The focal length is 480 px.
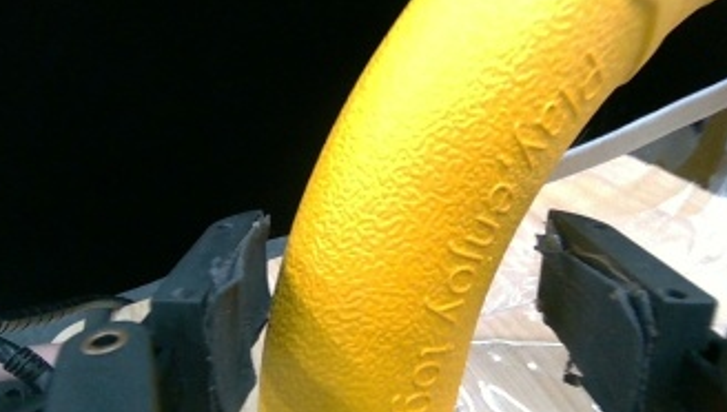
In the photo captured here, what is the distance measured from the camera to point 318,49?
107.7 centimetres

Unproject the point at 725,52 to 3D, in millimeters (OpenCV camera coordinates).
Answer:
(812, -345, 1080)

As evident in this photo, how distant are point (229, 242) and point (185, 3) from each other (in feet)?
3.172

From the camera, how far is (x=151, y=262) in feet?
3.887

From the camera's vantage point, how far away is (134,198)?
3.537 feet

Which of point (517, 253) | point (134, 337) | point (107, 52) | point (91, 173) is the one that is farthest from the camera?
point (91, 173)

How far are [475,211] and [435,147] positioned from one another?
0.012 m

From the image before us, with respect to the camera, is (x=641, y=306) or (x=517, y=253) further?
(x=517, y=253)

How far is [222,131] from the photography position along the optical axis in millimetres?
1082

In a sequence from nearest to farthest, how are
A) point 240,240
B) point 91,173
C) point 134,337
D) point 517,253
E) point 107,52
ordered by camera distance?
point 134,337 < point 240,240 < point 517,253 < point 107,52 < point 91,173

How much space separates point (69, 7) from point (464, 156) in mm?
990

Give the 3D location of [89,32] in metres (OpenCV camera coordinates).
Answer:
(-0.496, -0.315, 0.873)

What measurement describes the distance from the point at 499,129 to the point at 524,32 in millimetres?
23

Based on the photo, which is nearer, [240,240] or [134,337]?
[134,337]

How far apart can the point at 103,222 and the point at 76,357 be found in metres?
1.153

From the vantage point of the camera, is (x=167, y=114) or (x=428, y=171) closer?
(x=428, y=171)

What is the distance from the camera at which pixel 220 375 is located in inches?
2.89

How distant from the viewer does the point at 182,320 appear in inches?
2.73

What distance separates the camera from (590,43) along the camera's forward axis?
0.092 meters

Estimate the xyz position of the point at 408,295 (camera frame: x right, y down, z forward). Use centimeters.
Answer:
(0.7, 1.5, 7.8)

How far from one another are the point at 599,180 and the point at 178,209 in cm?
93.5

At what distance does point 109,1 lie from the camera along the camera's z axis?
0.862 m

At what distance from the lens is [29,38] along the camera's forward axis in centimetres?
84.0
